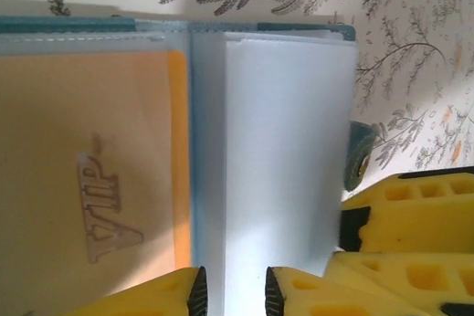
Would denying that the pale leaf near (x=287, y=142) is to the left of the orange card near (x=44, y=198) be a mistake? no
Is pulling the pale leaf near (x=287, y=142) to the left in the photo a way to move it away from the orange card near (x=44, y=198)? no
